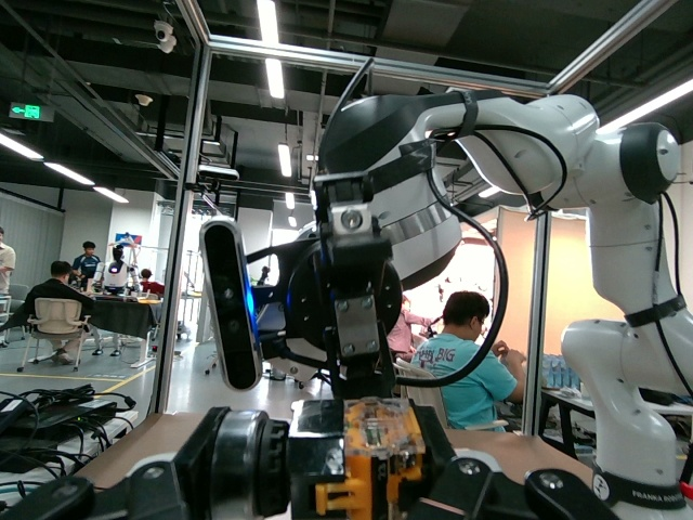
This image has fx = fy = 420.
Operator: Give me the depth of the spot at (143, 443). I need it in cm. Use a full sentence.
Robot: The z-distance from the camera to the spot at (143, 443) is 102 cm.
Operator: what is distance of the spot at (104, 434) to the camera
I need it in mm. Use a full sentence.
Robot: Measured from the camera, the spot at (104, 434) is 1033 mm away.
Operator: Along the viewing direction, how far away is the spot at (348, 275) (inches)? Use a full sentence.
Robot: In camera coordinates, the spot at (348, 275) has a depth of 8 in.
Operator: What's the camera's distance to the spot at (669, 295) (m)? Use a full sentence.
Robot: In camera coordinates, the spot at (669, 295) has a depth of 0.55 m.
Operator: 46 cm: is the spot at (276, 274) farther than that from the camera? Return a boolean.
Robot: false
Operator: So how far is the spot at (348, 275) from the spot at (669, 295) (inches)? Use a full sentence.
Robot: From the spot at (348, 275) to the spot at (669, 295) it is 22 in.
